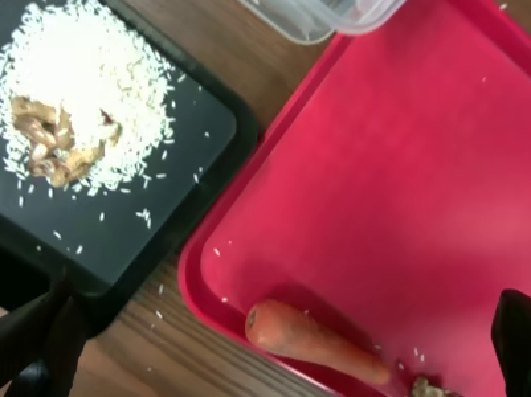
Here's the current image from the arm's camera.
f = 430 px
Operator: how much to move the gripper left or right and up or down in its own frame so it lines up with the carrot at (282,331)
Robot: 3 mm left and 162 mm down
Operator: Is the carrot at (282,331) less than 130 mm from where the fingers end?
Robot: No
